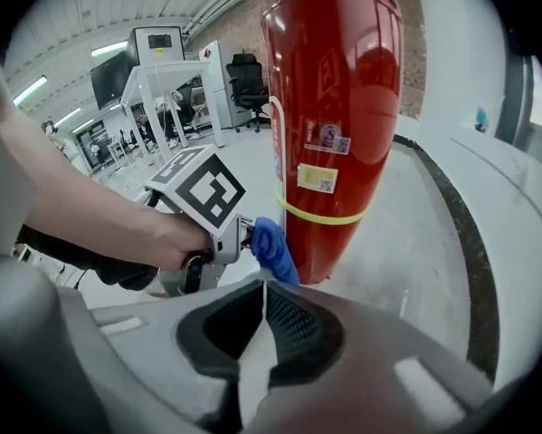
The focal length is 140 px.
the surface at 338,223 depth from viewpoint - 144 millimeters
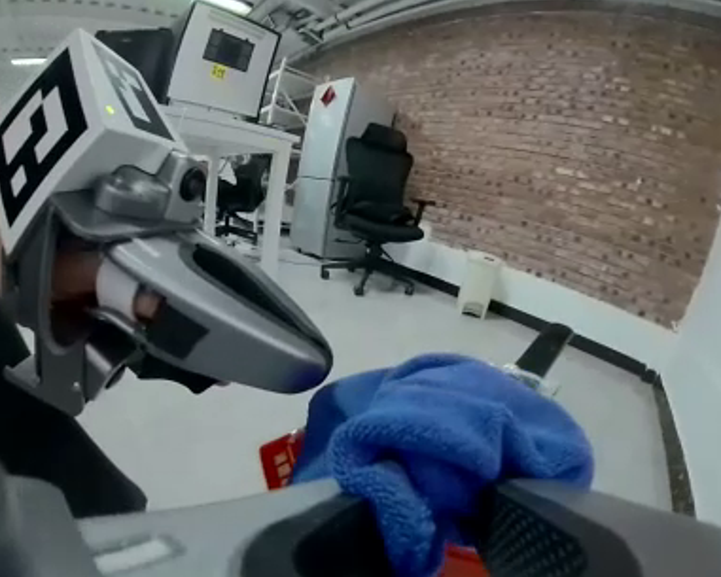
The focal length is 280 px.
the surface at 604,110 depth from viewpoint - 1236 millimeters
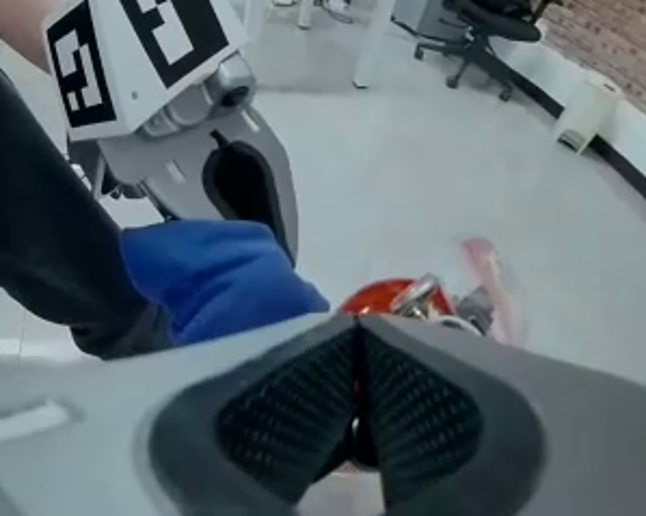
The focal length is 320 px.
the surface at 264,240 depth from viewpoint - 182 millimeters
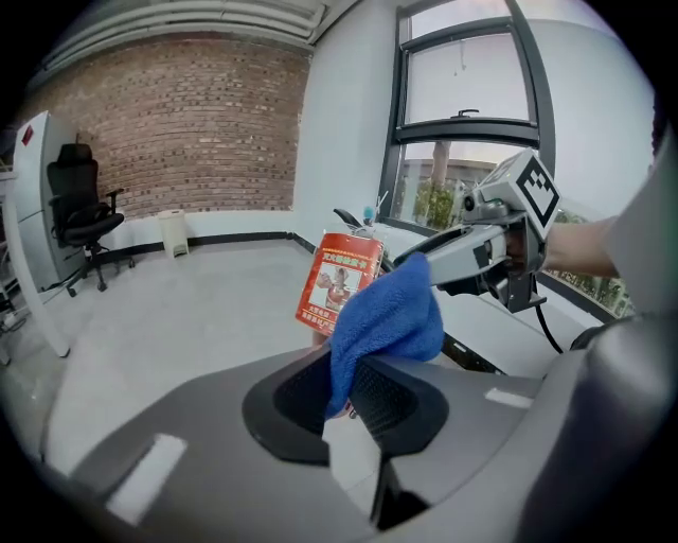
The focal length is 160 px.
the surface at 475,260 depth from viewpoint - 114 millimeters
